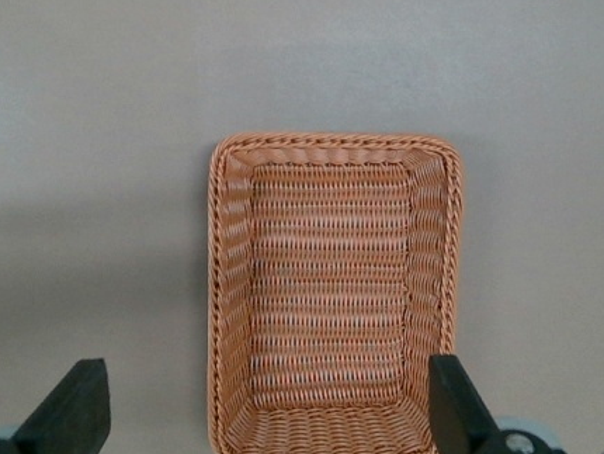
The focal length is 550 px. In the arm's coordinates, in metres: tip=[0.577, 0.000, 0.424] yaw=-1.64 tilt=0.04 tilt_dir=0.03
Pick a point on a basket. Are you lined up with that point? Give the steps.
Basket: at (330, 293)
Where the gripper would land: (293, 196)
Error right in the picture ≈ 0.038 m
Error up in the picture ≈ -0.105 m
Picture right, in the arm's axes = (cos(yaw), sin(yaw)) = (cos(-1.64), sin(-1.64)) = (-0.069, -0.998)
Picture up, in the arm's axes = (-sin(yaw), cos(yaw)) = (0.998, -0.069)
Move = error right × picture right + error up × picture up = 0.038 × (-0.069, -0.998) + (-0.105) × (0.998, -0.069) = (-0.107, -0.031) m
Target = tip + move = (0.577, 0.000) + (-0.107, -0.031) = (0.470, -0.031) m
Distance to move = √((-0.107)² + (-0.031)²) = 0.111 m
Lined up (within 0.02 m)? 0.111 ≥ 0.02, so no
